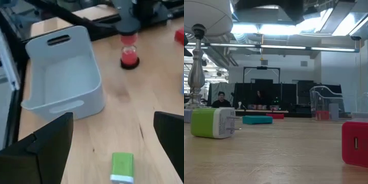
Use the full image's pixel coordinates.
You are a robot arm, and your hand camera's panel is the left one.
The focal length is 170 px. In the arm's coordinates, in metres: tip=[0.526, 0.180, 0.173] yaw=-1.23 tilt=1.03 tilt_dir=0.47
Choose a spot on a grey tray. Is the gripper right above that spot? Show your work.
Grey tray: pixel (65, 72)
Spot straight below the gripper: (130, 170)
Error right in the picture ≈ -0.132 m
Error up in the picture ≈ 0.229 m
Picture right, in the arm's axes = (cos(yaw), sin(yaw)) = (cos(-1.23), sin(-1.23)) = (0.334, -0.942)
Picture up, in the arm's axes = (-sin(yaw), cos(yaw)) = (0.942, 0.334)
Move = error right × picture right + error up × picture up = -0.132 × (0.334, -0.942) + 0.229 × (0.942, 0.334) = (0.172, 0.201) m
Goal = tip + move = (0.526, 0.180) + (0.172, 0.201) = (0.698, 0.381) m
Distance to move = √(0.172² + 0.201²) = 0.265 m
Lined up (within 0.02 m)? 0.265 ≥ 0.02, so no
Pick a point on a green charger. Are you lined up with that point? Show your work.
Green charger: pixel (121, 166)
Spot straight below the gripper: (130, 170)
Error right in the picture ≈ -0.012 m
Error up in the picture ≈ 0.006 m
Picture right, in the arm's axes = (cos(yaw), sin(yaw)) = (cos(-1.23), sin(-1.23)) = (0.334, -0.942)
Picture up, in the arm's axes = (-sin(yaw), cos(yaw)) = (0.942, 0.334)
Move = error right × picture right + error up × picture up = -0.012 × (0.334, -0.942) + 0.006 × (0.942, 0.334) = (0.002, 0.013) m
Goal = tip + move = (0.526, 0.180) + (0.002, 0.013) = (0.528, 0.193) m
Distance to move = √(0.002² + 0.013²) = 0.013 m
Lined up (within 0.02 m)? 0.013 < 0.02, so yes
